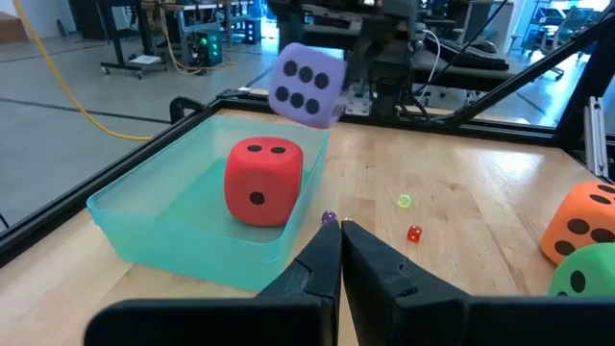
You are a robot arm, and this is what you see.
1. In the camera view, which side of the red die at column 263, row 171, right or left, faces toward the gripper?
Right
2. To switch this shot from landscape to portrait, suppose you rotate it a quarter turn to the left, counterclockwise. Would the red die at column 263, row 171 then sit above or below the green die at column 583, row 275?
Below
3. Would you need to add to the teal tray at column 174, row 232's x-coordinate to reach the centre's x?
Yes
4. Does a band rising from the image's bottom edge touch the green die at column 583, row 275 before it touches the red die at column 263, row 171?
Yes
